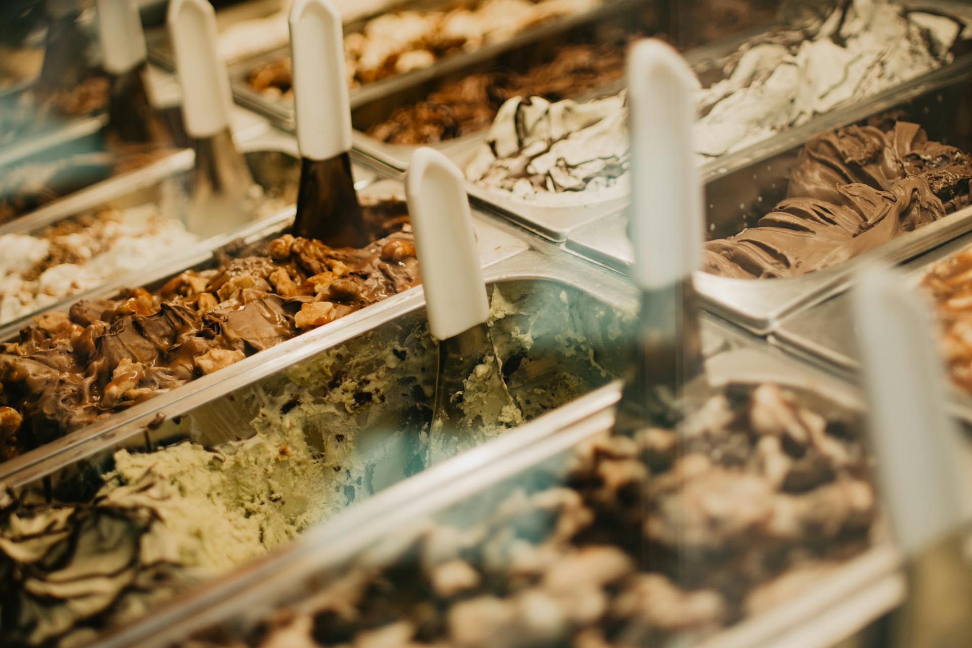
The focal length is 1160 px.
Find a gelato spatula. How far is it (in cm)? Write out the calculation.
Position in the image: (662, 235)
Endpoints: (662, 43), (662, 421)
Apparent size = 421 − 43 = 378 px
Real size ≈ 19.0 cm
Depth = focal length × real size ÷ apparent size = 1160 × 19.0 ÷ 378 = 58.3 cm
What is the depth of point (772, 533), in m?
0.57
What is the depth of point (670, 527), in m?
0.58
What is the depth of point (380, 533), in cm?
60.1
